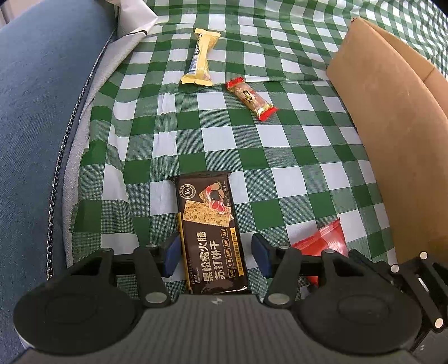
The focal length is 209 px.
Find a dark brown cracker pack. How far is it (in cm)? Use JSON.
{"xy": [212, 237], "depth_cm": 15.1}
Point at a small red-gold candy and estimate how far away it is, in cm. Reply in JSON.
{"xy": [250, 97], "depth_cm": 22.2}
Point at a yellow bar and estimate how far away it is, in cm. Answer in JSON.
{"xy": [200, 57], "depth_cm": 22.5}
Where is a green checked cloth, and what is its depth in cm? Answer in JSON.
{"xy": [280, 168], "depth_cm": 20.0}
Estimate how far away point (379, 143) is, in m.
0.194
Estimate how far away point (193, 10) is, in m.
0.315
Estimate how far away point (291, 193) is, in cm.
19.0
